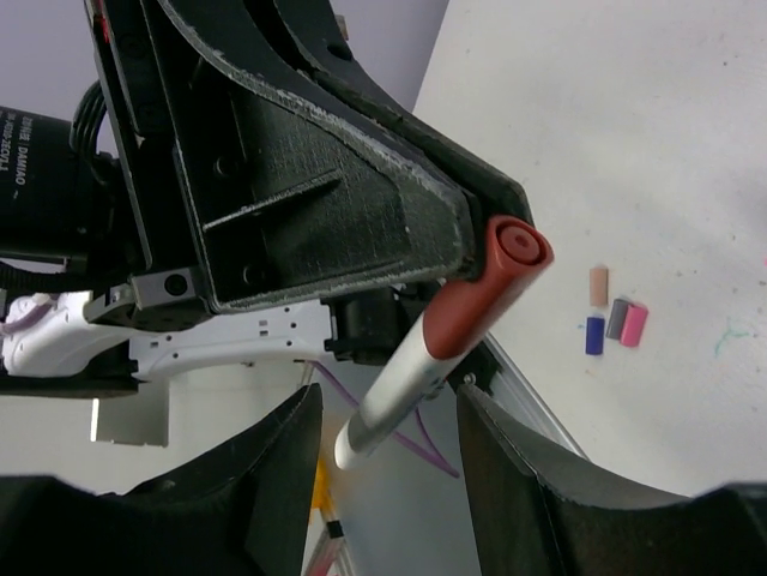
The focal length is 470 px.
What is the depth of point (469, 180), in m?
0.088
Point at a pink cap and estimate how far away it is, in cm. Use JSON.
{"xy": [638, 312], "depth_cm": 34.8}
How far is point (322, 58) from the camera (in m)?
0.123
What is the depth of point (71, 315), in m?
0.308
